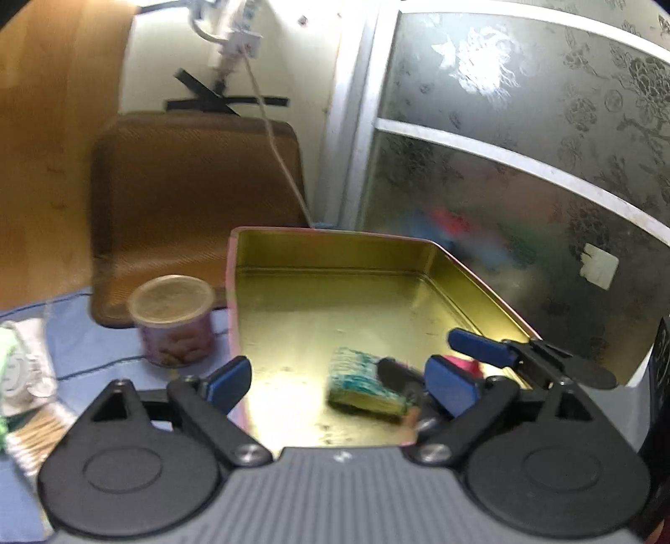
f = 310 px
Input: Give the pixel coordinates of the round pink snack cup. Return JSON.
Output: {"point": [174, 320]}
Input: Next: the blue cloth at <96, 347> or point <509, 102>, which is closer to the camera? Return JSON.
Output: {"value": "blue cloth at <96, 347>"}
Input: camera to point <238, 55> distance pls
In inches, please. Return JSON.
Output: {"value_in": 13.5}
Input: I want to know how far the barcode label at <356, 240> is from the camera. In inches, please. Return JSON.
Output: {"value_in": null}
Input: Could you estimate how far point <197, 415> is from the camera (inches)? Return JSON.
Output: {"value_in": 2.8}
